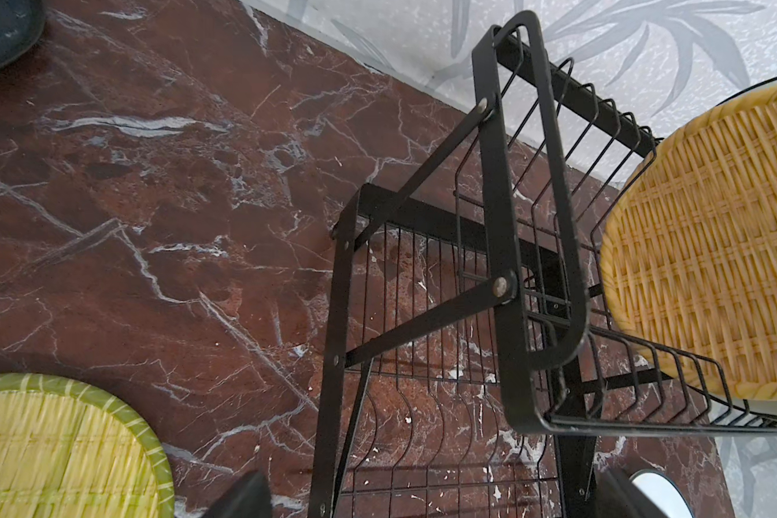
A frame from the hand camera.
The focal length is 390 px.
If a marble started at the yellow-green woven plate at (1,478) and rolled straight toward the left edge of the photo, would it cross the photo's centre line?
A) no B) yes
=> A)
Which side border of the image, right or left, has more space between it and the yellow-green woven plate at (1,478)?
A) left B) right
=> B)
